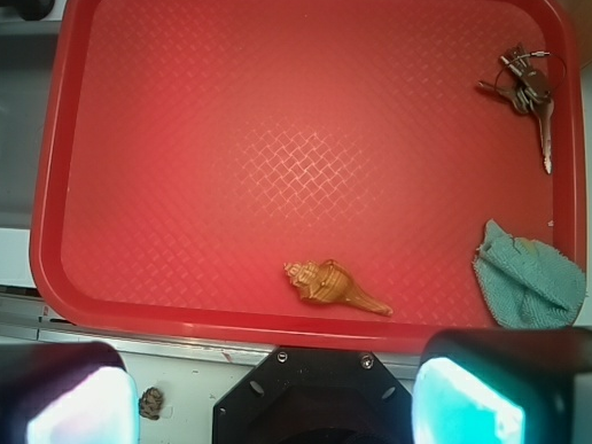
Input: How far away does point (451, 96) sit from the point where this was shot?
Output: Looks like 30.4 centimeters.
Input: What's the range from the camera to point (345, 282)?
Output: Depth: 27.2 centimeters.
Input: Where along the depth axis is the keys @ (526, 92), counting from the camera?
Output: 29.7 centimeters from the camera.
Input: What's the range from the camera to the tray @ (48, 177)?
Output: Somewhere near 28.0 centimeters.
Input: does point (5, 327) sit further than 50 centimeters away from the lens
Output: no
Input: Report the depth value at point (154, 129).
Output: Somewhere near 29.7 centimeters.
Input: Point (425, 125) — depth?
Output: Estimated at 30.1 centimeters.
